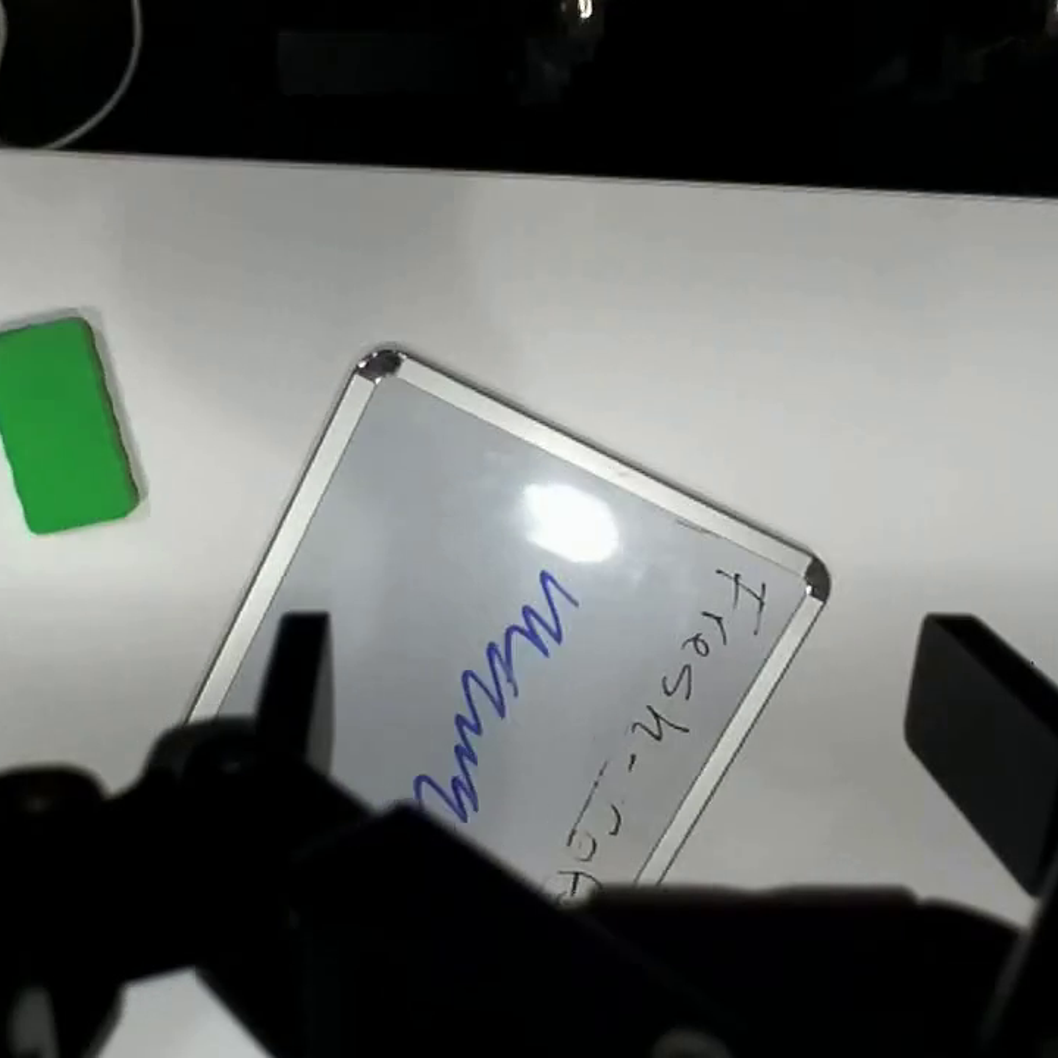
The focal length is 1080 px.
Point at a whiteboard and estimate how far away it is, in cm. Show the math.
Pixel: (573, 619)
Opposite edges: (281, 526), (738, 749)
Size in the image = sqrt((738 - 281)^2 + (749 - 526)^2) = 509 px
Real size: about 28.6 cm
Distance from the camera = focal length * real size / size in the image = 1080 * 28.6 / 509 = 60.7 cm
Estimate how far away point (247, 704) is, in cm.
59.2
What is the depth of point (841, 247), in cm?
55.2
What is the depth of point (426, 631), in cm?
58.6
